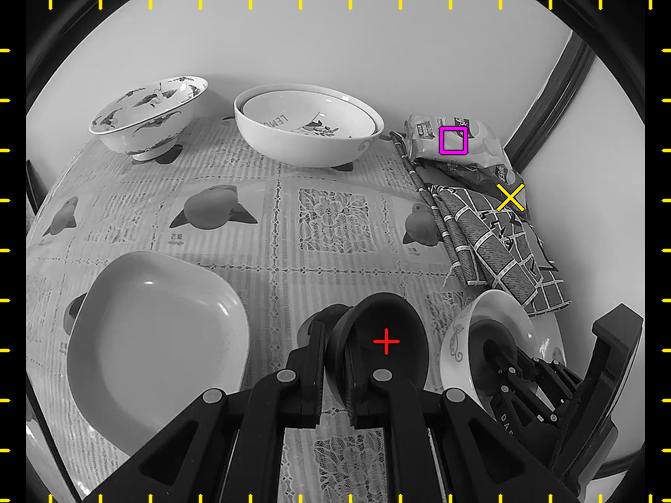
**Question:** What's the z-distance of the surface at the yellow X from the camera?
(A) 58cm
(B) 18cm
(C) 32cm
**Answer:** C

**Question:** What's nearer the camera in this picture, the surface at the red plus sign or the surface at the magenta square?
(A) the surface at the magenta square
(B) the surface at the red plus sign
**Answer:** B

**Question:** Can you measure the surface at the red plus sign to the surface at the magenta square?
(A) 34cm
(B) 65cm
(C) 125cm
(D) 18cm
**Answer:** A

